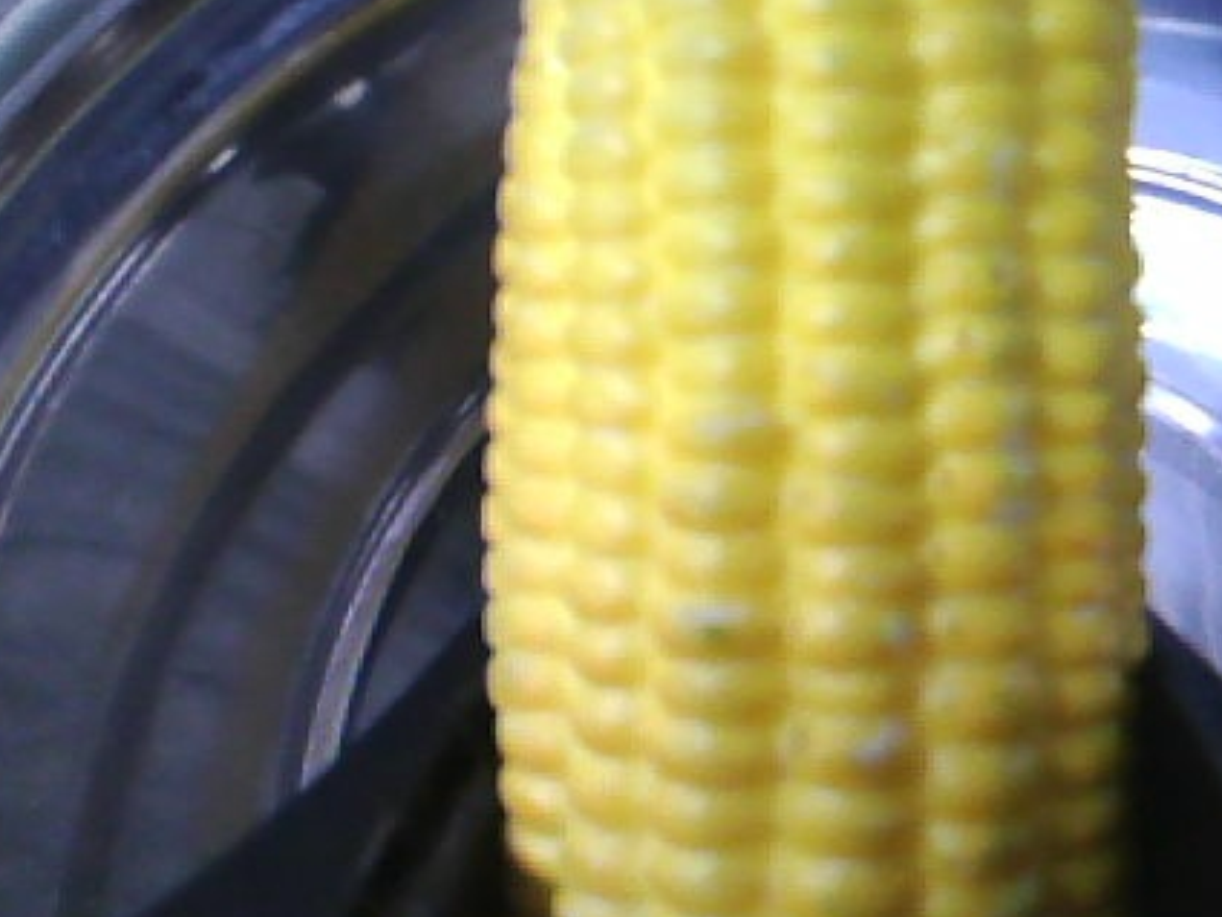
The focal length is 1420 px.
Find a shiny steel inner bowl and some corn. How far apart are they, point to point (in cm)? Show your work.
Shiny steel inner bowl: pixel (174, 330), depth ≈ 19.5 cm
Corn: pixel (817, 604), depth ≈ 8.1 cm
Difference across the image ≈ 8.6 cm
Depth difference = 19.5 - 8.1 = 11.4 cm
Distance = √(difference across the image² + depth difference²) = √(8.6² + 11.4²) = 14.3 cm
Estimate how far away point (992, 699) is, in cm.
8.4
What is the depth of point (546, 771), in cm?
8.4
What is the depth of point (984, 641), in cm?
8.4
